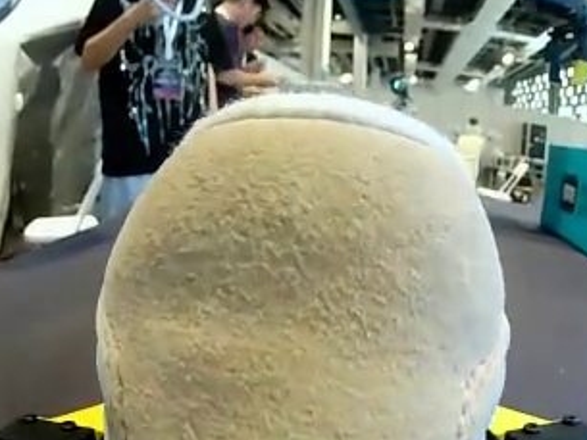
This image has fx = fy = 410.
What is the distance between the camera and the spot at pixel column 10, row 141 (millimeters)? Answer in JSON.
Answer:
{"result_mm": 2470}
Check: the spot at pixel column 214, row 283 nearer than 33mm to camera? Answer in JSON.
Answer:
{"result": false}
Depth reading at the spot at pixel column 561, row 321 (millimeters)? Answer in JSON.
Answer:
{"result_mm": 252}
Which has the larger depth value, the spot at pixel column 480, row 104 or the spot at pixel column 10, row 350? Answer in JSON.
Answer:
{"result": "spot at pixel column 480, row 104"}
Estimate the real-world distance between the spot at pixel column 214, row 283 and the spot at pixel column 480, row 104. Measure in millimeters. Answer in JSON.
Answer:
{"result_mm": 6948}
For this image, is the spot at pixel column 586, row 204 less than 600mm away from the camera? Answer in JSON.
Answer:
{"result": true}
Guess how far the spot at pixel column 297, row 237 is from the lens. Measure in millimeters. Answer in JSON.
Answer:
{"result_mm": 48}
